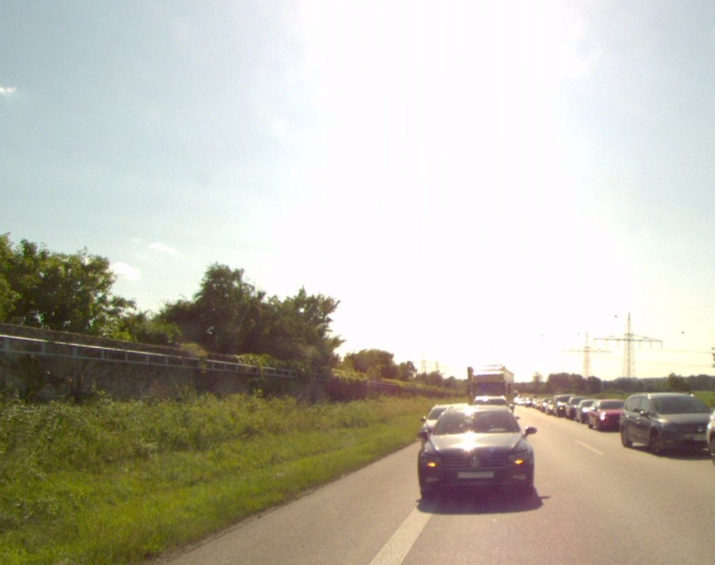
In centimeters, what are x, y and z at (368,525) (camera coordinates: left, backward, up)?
(-15, -782, -328)

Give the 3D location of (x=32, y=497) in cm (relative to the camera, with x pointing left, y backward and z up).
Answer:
(453, -930, -314)

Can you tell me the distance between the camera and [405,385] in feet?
171

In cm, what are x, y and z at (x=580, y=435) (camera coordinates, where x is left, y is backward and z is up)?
(-936, -2301, -621)

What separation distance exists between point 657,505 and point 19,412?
35.7 feet

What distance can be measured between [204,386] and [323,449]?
4.09m

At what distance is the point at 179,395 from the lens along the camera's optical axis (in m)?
16.7

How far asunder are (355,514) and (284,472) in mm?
6342

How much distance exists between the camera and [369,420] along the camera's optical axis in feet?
100

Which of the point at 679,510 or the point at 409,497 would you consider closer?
the point at 679,510

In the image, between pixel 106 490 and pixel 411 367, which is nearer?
pixel 106 490

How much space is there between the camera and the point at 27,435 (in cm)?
1078

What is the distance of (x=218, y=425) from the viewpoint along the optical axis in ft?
53.3

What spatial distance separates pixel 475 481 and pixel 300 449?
11.1m

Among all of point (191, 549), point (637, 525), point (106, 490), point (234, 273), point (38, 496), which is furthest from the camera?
point (234, 273)

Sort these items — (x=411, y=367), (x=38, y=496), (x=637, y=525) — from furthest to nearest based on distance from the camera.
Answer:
(x=411, y=367)
(x=38, y=496)
(x=637, y=525)

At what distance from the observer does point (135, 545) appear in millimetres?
6682

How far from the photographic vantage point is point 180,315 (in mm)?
25153

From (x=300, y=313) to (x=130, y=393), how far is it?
655 inches

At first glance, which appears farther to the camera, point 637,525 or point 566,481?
point 566,481

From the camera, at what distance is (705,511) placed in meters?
6.98

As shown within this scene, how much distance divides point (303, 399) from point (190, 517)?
58.3ft

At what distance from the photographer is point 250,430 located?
17.8 m
